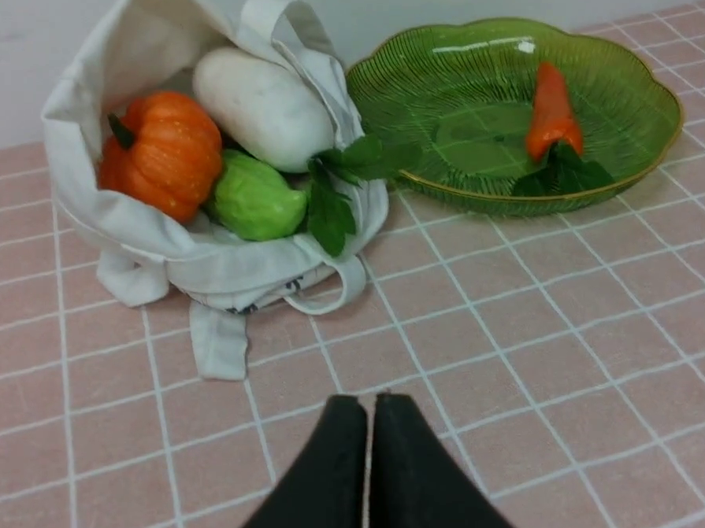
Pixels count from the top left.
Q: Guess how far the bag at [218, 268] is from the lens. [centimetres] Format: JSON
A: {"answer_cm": 38.6}
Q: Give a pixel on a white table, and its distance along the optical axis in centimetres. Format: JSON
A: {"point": null, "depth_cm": null}
